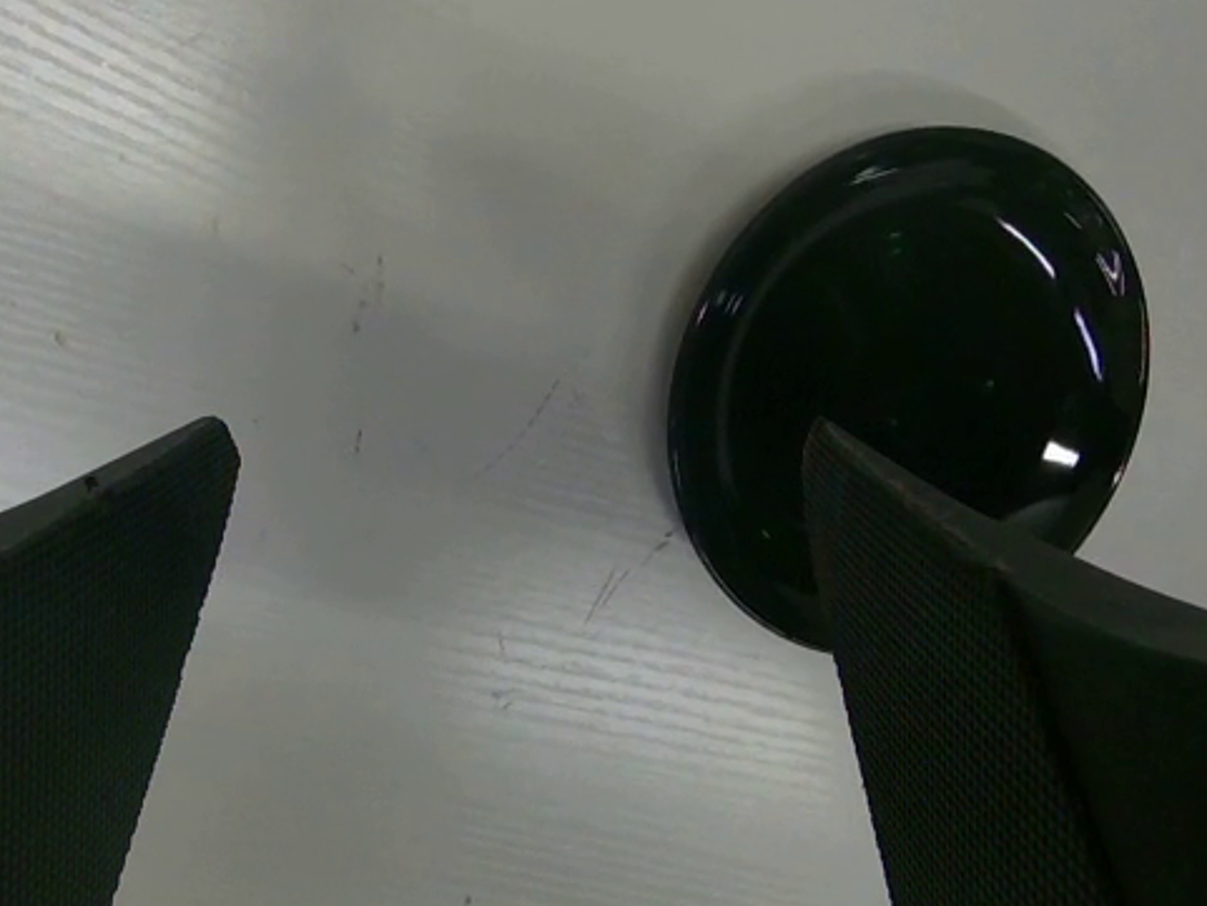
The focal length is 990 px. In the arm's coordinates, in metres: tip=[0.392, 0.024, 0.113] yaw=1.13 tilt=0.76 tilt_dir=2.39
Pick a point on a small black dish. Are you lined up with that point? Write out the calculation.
Small black dish: pixel (934, 294)
Spot straight below the gripper: (417, 330)
Offset right in the picture ≈ 0.140 m
Offset up in the picture ≈ 0.006 m
Picture right, in the arm's axes = (cos(yaw), sin(yaw)) = (cos(1.13), sin(1.13)) = (0.427, 0.904)
Picture up, in the arm's axes = (-sin(yaw), cos(yaw)) = (-0.904, 0.427)
Move = offset right × picture right + offset up × picture up = 0.140 × (0.427, 0.904) + 0.006 × (-0.904, 0.427) = (0.054, 0.129) m
Target = tip + move = (0.392, 0.024) + (0.054, 0.129) = (0.446, 0.153) m
Length of the move = √(0.054² + 0.129²) = 0.140 m
Lined up (within 0.02 m)? 0.140 ≥ 0.02, so no
